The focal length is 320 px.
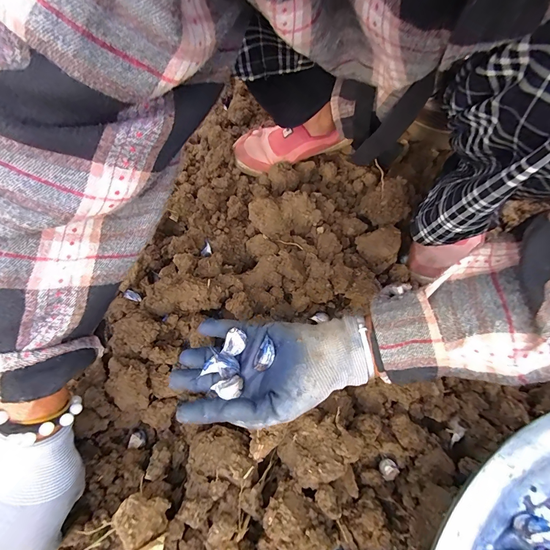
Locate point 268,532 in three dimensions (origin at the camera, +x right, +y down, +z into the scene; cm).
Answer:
(-0.5, 22.1, 27.3)

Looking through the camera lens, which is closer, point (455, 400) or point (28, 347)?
point (28, 347)

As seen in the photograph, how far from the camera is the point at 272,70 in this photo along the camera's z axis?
1.293 ft

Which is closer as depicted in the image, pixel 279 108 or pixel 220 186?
pixel 279 108

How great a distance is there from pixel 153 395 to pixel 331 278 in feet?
0.852

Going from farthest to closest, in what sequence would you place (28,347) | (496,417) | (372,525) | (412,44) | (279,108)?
(279,108)
(496,417)
(372,525)
(28,347)
(412,44)

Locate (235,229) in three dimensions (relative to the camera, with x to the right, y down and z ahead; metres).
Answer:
(-0.065, -0.077, 0.532)

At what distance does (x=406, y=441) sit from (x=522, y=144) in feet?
1.004

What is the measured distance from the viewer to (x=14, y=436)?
22.6 centimetres

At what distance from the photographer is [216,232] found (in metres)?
0.512

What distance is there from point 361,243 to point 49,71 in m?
0.399

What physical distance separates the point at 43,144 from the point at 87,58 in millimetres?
52

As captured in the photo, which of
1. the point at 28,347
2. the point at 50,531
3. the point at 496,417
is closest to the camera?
the point at 28,347

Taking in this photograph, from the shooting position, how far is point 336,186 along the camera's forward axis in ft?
1.893

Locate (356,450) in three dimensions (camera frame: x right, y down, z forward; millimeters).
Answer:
(78, 168, 305)

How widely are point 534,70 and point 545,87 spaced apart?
14 millimetres

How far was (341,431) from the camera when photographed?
1.029 ft

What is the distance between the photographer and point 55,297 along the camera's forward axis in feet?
0.699

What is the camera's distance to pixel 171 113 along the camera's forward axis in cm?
20.1

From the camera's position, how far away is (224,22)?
19.4 cm

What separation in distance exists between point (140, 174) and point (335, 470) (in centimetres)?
30.0

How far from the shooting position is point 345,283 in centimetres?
42.8
